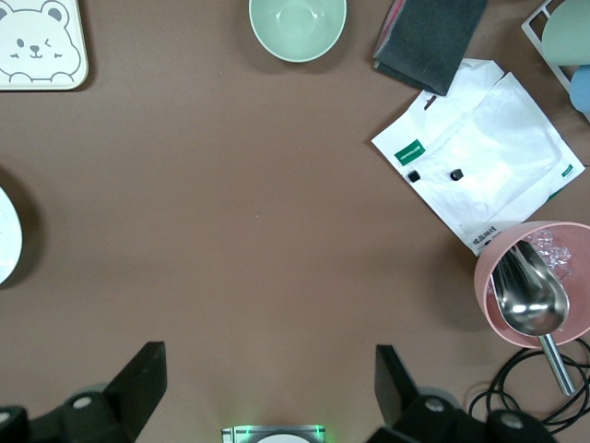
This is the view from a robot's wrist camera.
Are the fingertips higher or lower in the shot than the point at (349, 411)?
higher
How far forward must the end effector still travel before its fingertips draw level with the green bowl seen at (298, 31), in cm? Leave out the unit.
35
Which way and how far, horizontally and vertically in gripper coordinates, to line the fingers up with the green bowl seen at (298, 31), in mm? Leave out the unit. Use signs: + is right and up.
15, 279
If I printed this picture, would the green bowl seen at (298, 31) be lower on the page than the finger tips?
no
